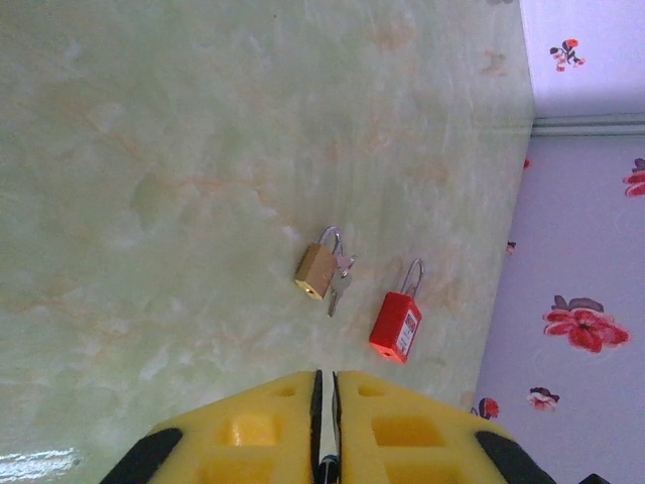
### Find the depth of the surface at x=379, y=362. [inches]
~12.9 in.

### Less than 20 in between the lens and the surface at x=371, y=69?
Yes.

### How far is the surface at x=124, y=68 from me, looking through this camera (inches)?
~5.2 in.

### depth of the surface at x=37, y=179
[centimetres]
~11.6 cm.

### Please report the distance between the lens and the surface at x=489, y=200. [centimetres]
~55.1 cm.

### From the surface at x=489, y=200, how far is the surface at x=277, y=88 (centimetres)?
~44.2 cm.

